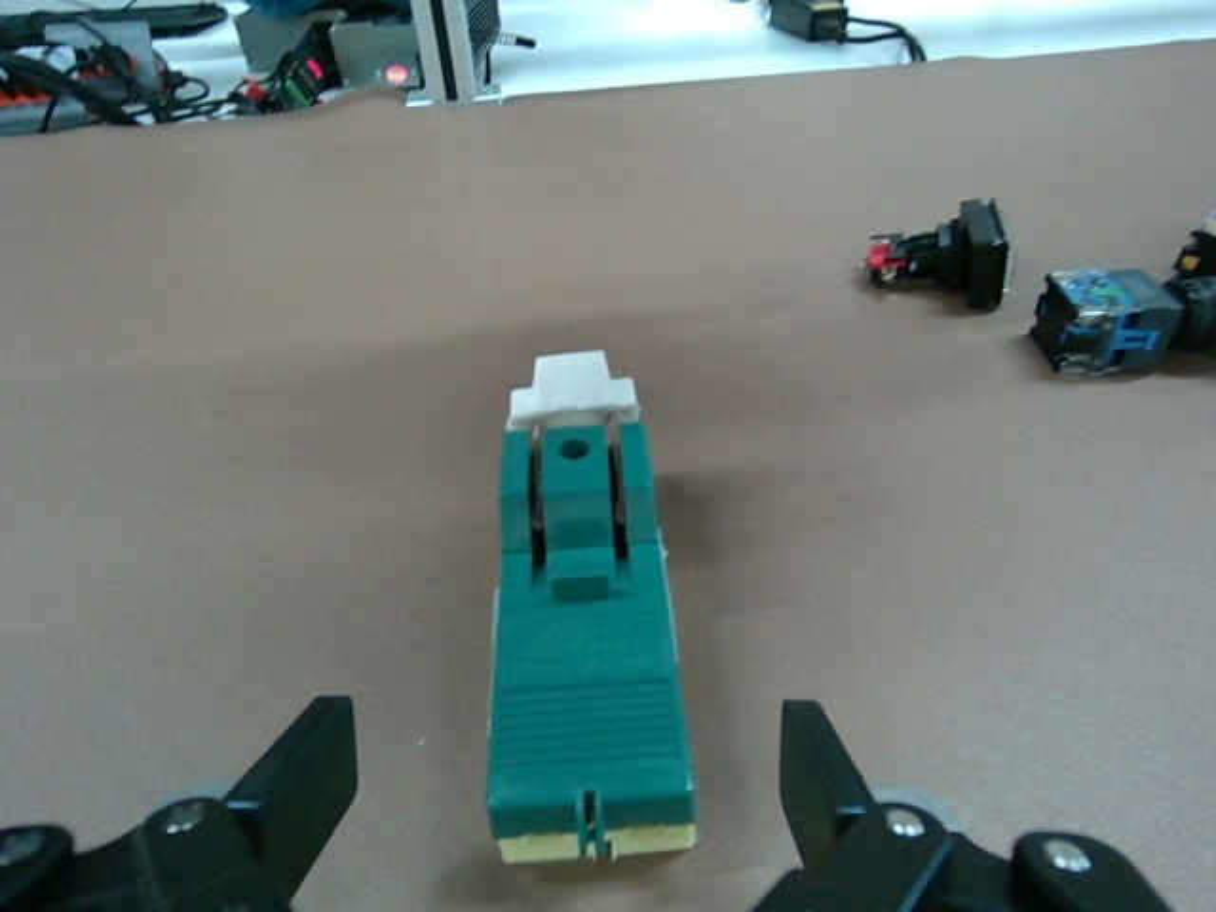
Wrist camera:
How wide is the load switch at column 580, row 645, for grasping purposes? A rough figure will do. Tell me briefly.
Close to 4 centimetres.
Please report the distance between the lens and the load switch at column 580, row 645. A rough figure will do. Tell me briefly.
18 centimetres.
